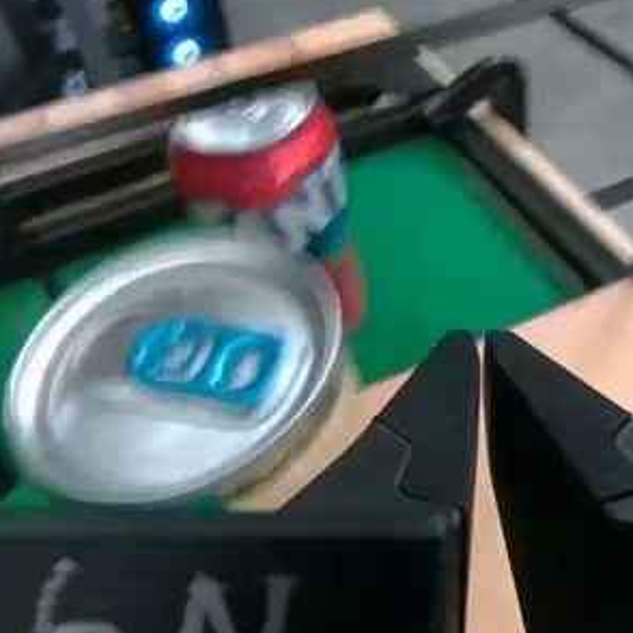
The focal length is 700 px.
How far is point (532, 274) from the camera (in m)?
0.36
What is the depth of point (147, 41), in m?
1.79
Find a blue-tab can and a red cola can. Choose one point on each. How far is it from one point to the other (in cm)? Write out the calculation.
Blue-tab can: pixel (177, 384), depth ≈ 10.5 cm
Red cola can: pixel (252, 147), depth ≈ 25.6 cm
Gap across the image ≈ 6.3 cm
Depth gap = 25.6 − 10.5 = 15.1 cm
Straight-line distance = √(gap across the image² + depth gap²) = √(6.3² + 15.1²) = 16.4 cm
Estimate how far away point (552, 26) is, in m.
2.31
